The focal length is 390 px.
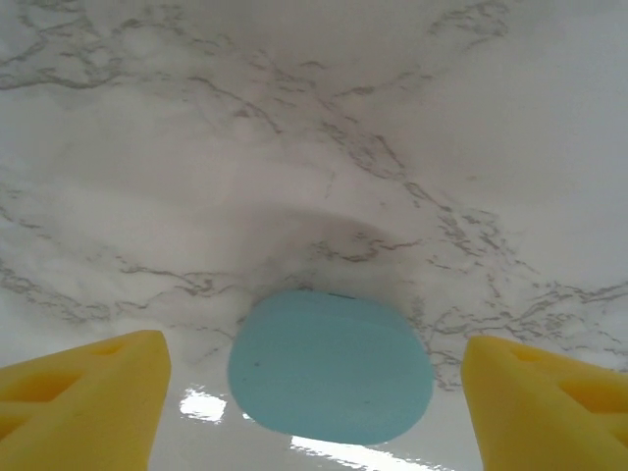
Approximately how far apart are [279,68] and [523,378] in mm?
100

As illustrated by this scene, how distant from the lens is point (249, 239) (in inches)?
4.91

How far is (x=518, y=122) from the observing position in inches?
4.62

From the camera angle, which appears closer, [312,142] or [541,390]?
[541,390]

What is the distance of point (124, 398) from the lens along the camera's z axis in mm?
76

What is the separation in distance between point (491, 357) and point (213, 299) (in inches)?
3.46

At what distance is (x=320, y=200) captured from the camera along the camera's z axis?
0.12 m

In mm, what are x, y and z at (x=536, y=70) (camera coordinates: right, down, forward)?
(67, -49, 114)

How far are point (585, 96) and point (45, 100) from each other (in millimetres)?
164

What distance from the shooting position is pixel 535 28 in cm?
11.2

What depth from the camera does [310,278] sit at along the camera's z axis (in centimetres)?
12.8

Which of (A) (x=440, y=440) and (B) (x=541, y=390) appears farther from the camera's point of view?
(A) (x=440, y=440)

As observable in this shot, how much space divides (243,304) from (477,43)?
0.356ft

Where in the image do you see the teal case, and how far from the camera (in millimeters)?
(332, 366), 108 millimeters

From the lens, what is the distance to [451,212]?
12.3 centimetres

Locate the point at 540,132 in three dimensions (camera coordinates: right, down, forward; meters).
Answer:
(0.071, -0.032, 0.118)

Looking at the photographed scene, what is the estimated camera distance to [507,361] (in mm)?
69
